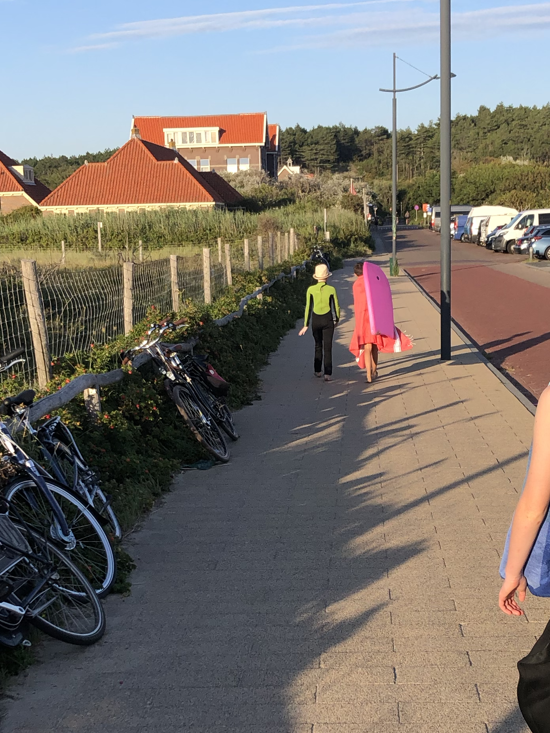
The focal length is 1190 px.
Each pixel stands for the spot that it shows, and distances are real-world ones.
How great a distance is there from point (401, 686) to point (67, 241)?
36395mm

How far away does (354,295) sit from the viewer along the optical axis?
1520 cm

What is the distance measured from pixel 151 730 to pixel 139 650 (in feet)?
3.41

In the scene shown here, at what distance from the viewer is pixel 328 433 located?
1190 cm

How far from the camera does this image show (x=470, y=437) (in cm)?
1144

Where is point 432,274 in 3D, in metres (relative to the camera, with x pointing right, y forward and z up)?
(5.36, 41.07, 3.09)

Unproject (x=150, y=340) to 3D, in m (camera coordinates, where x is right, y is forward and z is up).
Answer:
(-1.09, 10.80, 0.22)

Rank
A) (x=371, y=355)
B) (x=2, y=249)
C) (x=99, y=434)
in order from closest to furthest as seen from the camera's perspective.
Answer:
(x=99, y=434), (x=371, y=355), (x=2, y=249)

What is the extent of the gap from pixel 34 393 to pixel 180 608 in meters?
1.94

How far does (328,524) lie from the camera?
27.1 feet

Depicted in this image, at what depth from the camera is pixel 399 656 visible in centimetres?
556

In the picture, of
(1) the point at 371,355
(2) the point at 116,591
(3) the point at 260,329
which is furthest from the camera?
(3) the point at 260,329

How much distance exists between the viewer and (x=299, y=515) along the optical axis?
8.56m

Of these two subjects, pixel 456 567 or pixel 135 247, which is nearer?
pixel 456 567

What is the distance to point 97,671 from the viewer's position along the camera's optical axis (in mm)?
5495

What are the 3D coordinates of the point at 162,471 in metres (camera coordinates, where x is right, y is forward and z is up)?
(-0.90, 9.65, -0.85)

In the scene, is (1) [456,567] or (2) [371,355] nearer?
(1) [456,567]

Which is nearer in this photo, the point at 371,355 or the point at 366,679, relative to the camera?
the point at 366,679

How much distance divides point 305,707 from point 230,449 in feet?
21.2

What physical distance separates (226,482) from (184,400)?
113 centimetres

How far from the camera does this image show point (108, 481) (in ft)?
28.7

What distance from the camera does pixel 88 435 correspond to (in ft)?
29.1

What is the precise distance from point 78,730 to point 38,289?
16.5ft
